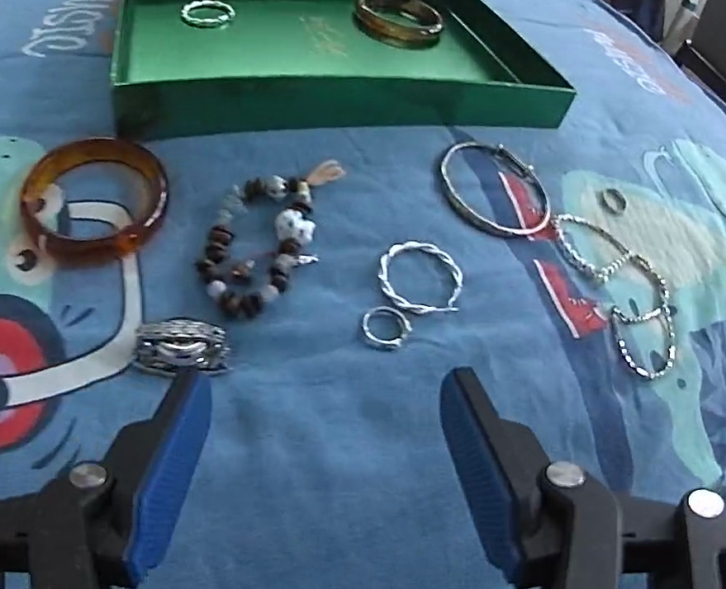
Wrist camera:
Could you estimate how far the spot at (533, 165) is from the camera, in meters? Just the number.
0.306

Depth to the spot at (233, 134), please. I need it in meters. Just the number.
0.259

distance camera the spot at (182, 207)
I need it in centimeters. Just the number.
22.8

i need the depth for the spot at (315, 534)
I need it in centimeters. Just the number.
16.5

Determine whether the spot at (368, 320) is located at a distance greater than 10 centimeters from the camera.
Yes.

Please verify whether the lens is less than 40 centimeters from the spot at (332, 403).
Yes.

